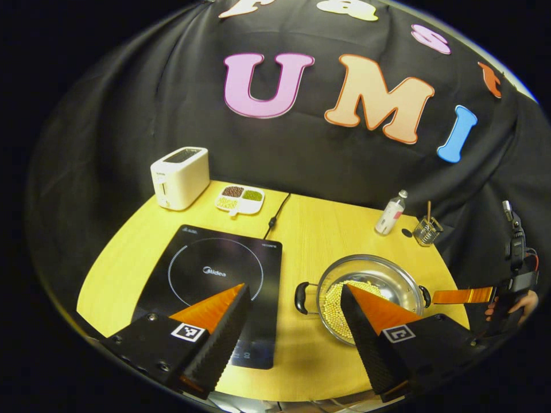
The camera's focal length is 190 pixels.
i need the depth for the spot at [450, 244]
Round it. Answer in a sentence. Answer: The z-distance from the camera to the spot at [450, 244] is 0.69 m.
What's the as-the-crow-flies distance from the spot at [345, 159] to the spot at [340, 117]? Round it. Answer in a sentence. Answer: Taking depth into account, the spot at [345, 159] and the spot at [340, 117] are 0.18 m apart.
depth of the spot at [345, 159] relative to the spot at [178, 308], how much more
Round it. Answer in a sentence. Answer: Behind the spot at [178, 308], at a greater camera distance, sits the spot at [345, 159], by 0.38 m.
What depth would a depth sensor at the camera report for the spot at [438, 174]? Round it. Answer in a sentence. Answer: The estimated depth of the spot at [438, 174] from the camera is 0.55 m.
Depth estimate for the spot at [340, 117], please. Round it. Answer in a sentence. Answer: In this image, the depth of the spot at [340, 117] is roughly 0.53 m.
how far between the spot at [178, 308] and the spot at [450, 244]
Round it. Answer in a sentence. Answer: Between the spot at [178, 308] and the spot at [450, 244], the distance is 1.28 m.
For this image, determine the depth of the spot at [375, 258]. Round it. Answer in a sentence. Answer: The camera sees the spot at [375, 258] at a depth of 0.40 m.
